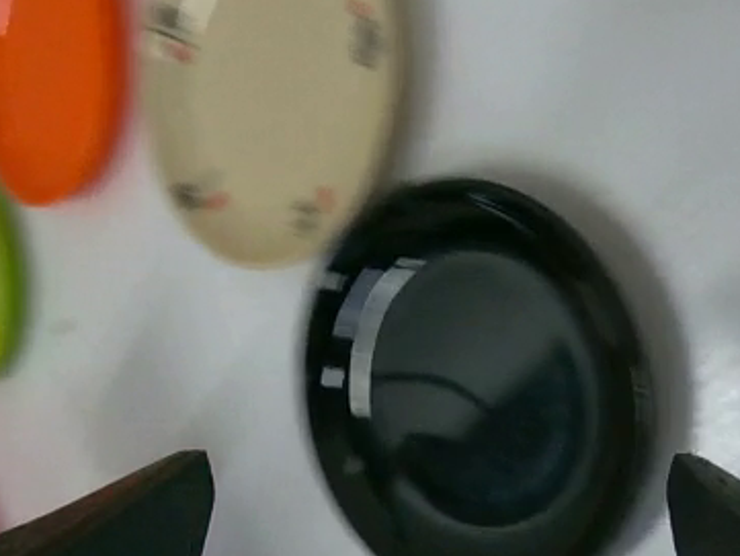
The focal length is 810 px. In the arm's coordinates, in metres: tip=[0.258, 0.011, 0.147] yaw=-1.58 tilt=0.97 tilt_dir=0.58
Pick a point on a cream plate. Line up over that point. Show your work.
Cream plate: at (273, 42)
Spot straight below the gripper: (703, 399)
Error right in the picture: about -0.180 m
Error up in the picture: about 0.133 m
Picture right, in the arm's axes = (cos(yaw), sin(yaw)) = (cos(-1.58), sin(-1.58)) = (-0.009, -1.000)
Picture up, in the arm's axes = (-sin(yaw), cos(yaw)) = (1.000, -0.009)
Move = error right * picture right + error up * picture up = -0.180 * (-0.009, -1.000) + 0.133 * (1.000, -0.009) = (0.135, 0.179) m
New position = tip + move = (0.258, 0.011) + (0.135, 0.179) = (0.393, 0.190) m
Length of the move = sqrt(0.135^2 + 0.179^2) = 0.224 m
Lined up before moving (within 0.02 m)? 0.224 >= 0.02, so no
